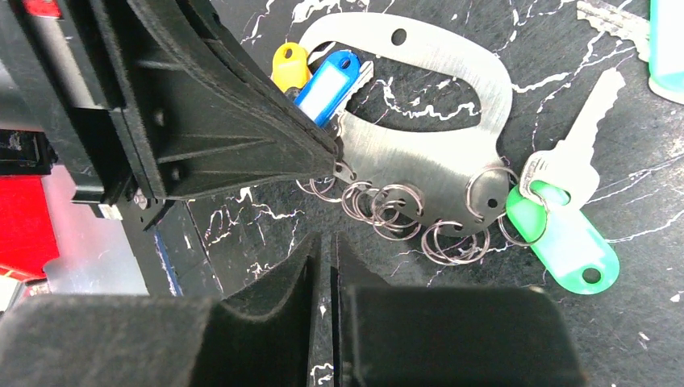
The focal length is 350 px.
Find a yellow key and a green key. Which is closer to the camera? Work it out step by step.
Yellow key: at (290, 76), depth ≈ 19.8 cm
Green key: at (577, 257), depth ≈ 13.2 cm
Comparison: 13.2 < 19.8
Closer: green key
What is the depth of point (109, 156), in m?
0.129
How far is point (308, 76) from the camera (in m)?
0.197
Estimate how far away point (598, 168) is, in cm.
12.7
